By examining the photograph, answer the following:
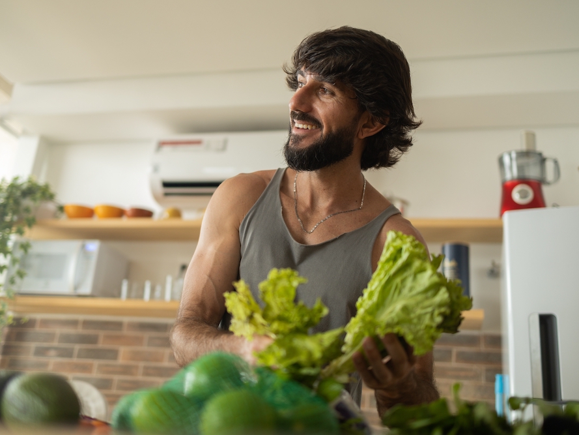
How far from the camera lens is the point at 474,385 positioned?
2.95 meters

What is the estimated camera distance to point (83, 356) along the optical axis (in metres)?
3.39

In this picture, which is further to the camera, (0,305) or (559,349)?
(0,305)

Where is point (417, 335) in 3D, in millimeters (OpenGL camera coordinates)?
(162, -149, -738)

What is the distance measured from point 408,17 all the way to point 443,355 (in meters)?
1.70

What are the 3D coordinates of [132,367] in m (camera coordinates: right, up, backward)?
(-0.89, -0.85, -3.29)

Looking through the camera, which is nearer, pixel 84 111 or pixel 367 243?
pixel 367 243

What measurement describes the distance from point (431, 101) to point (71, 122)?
2207mm

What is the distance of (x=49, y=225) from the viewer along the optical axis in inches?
131

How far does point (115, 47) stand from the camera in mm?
3215

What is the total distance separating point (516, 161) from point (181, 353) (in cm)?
233

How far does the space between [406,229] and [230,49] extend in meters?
2.07

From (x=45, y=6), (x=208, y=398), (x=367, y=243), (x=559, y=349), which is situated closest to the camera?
(x=208, y=398)

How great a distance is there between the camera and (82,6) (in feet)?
9.37

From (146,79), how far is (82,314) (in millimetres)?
1462

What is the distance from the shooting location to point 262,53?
10.5 feet

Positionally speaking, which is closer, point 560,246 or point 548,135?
point 560,246

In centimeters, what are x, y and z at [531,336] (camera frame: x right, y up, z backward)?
(100, -49, -241)

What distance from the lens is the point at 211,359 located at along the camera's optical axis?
597 millimetres

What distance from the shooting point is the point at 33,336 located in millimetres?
3492

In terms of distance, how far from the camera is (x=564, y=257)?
2.46 metres

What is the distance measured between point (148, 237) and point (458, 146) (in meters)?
1.91

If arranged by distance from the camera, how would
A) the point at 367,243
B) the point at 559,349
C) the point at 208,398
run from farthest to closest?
the point at 559,349 → the point at 367,243 → the point at 208,398
